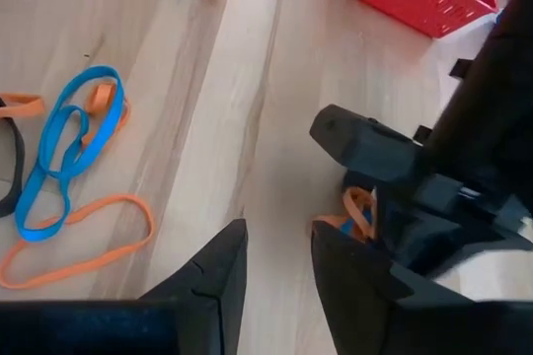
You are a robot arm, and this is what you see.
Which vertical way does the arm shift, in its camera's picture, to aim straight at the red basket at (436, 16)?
up

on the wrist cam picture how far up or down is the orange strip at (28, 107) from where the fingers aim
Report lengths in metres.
up by 0.033

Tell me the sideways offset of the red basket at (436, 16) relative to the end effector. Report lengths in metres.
right by 0.183

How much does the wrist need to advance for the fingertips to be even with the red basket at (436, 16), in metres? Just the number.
0.271

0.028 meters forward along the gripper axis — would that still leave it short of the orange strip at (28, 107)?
yep

